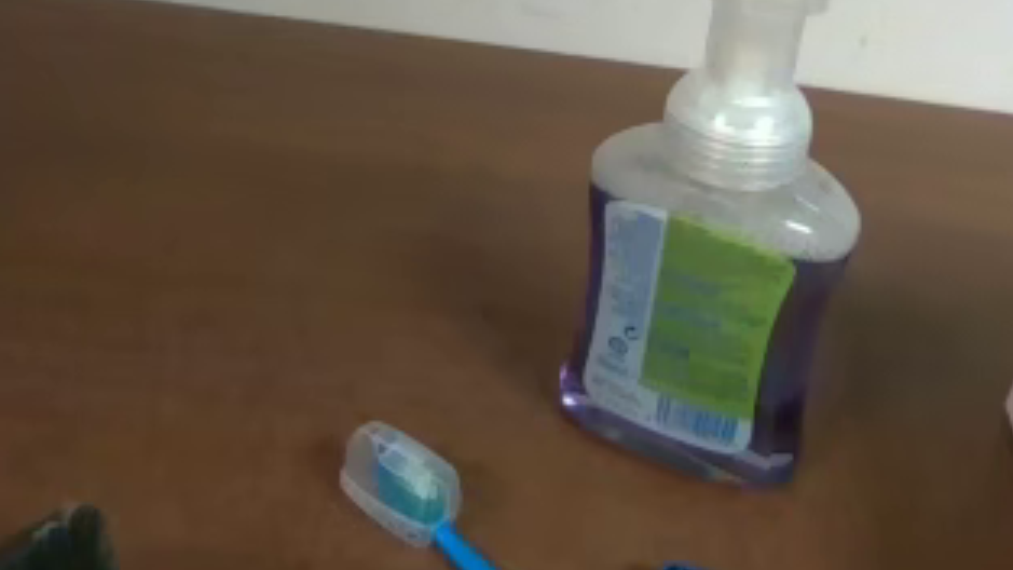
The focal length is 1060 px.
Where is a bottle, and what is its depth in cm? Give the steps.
Location: (726, 221)
Edge pixels: (592, 178), (855, 234)
Apparent span = √((855 − 592)² + (234 − 178)²) = 269 px
Physical span ≈ 7.6 cm
Distance = focal length × physical span ÷ apparent span = 1060 × 7.6 ÷ 269 = 29.9 cm
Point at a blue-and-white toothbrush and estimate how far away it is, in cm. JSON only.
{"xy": [396, 474], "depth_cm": 30.1}
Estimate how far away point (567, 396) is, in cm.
35.4
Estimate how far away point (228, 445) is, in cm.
32.6
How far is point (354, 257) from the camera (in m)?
0.423
